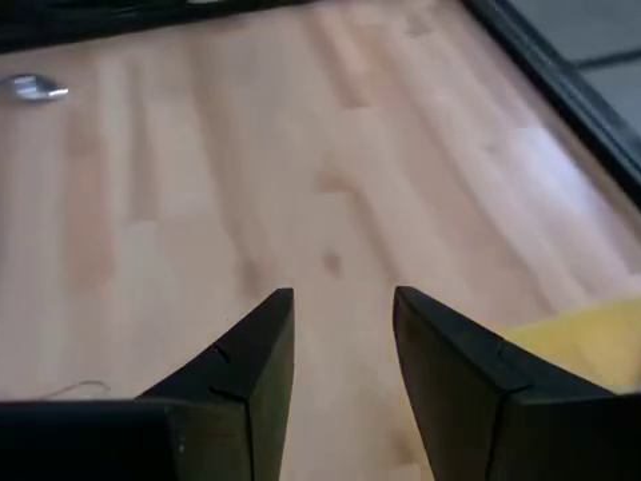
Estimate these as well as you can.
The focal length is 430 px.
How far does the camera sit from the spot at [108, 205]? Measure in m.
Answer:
0.378
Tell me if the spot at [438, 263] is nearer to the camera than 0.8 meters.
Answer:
Yes.
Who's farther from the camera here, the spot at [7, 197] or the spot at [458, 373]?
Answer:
spot at [7, 197]
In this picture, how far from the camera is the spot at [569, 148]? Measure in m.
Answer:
0.427
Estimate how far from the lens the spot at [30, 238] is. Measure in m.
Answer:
0.358
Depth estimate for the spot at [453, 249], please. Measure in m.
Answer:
0.363
